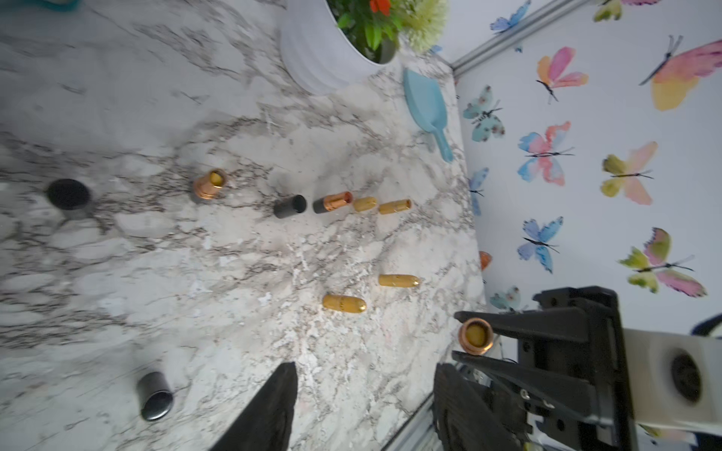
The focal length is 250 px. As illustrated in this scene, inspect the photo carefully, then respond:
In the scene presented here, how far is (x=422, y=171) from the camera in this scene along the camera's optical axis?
0.556 meters

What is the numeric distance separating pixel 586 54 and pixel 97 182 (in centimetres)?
90.5

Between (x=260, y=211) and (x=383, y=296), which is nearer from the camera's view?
(x=260, y=211)

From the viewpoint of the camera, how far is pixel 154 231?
0.228 m

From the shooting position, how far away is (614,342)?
0.523 ft

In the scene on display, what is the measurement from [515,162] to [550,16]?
321 millimetres

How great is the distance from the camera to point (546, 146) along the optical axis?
0.663 m

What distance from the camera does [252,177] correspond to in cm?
29.5

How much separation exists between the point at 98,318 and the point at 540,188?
0.856 metres

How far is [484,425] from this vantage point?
2.45 inches

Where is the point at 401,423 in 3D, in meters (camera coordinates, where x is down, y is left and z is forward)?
(0.308, -0.064, 0.431)

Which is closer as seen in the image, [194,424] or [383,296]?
[194,424]

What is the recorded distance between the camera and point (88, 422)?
19.1 cm

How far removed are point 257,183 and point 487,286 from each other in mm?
755

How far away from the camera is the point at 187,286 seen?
242 mm

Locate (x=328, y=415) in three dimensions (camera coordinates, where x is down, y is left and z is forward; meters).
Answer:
(0.229, 0.047, 0.334)

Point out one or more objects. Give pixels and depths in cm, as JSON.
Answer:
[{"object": "cap", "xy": [155, 395], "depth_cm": 18.9}, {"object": "held lipstick", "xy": [476, 336], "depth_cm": 15.7}]
